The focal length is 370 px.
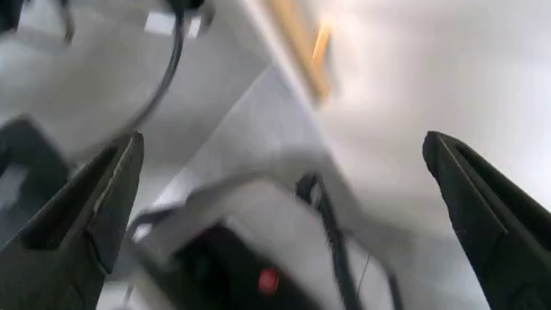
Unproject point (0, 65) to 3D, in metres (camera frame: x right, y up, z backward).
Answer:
(-0.452, 0.147, -0.578)

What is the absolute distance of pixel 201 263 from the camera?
2.250ft

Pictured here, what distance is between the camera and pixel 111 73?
2.304 feet

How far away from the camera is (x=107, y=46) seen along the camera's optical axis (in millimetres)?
665

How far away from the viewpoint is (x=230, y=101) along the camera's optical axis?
954 mm

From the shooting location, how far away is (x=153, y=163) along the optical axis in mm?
916

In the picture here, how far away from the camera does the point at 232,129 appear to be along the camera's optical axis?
3.102 ft

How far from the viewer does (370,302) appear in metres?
0.671

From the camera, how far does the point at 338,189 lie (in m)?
0.784

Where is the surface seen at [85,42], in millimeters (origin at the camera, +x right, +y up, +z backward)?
(-337, 200, -633)

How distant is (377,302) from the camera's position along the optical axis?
671 millimetres
